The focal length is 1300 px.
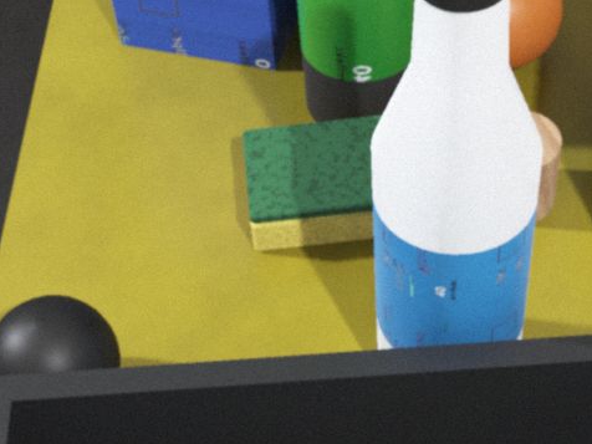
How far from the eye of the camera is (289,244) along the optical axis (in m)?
0.612

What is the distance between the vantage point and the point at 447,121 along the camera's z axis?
427 mm

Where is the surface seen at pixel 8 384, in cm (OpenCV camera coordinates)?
(-10.8, 6.1, 48.7)

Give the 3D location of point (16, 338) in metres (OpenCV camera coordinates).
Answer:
(-0.113, 0.047, 0.525)

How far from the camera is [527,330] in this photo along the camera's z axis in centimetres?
57.8

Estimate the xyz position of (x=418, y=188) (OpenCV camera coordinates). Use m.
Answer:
(0.042, -0.011, 0.444)

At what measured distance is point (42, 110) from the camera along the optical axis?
68.6 centimetres

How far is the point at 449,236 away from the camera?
0.455 m

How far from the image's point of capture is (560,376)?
48.5cm

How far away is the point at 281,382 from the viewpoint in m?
0.480

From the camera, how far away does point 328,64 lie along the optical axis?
624 millimetres

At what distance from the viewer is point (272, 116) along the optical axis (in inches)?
26.46
